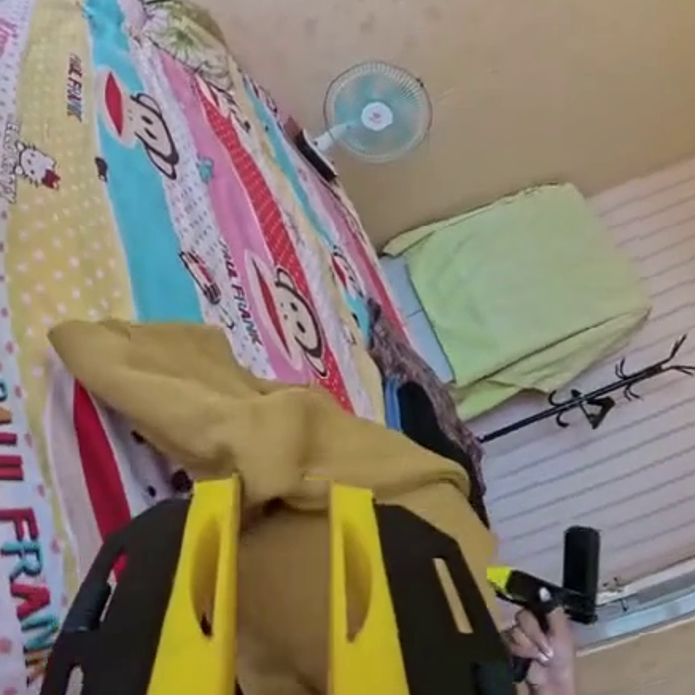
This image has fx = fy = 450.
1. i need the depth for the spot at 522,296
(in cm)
216 centimetres.
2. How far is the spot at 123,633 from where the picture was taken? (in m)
0.06 metres.
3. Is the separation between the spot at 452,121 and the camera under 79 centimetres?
No.
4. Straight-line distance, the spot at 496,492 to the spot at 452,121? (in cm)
183 centimetres.
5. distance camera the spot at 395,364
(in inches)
38 inches.
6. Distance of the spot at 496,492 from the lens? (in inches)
91 inches.
